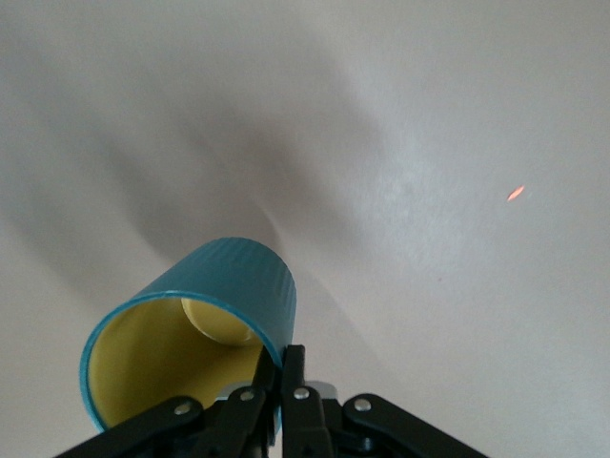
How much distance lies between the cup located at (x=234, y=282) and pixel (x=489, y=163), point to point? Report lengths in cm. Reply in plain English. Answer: The cup located at (x=234, y=282) and pixel (x=489, y=163) are 18.2 cm apart.
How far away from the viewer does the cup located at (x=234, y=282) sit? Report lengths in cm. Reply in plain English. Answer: From the lens, the cup located at (x=234, y=282) is about 15.4 cm away.
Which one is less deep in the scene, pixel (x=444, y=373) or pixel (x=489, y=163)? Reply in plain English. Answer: Of pixel (x=444, y=373) and pixel (x=489, y=163), the one in front from the camera's view is pixel (x=489, y=163).
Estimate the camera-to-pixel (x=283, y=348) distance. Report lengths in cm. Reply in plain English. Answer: The estimated depth of pixel (x=283, y=348) from the camera is 15.1 cm.
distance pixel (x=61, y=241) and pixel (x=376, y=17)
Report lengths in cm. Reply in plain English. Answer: The segment joining pixel (x=61, y=241) and pixel (x=376, y=17) has a length of 27.6 cm.
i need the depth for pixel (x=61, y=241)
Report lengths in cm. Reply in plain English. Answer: From the lens, pixel (x=61, y=241) is about 28.2 cm away.
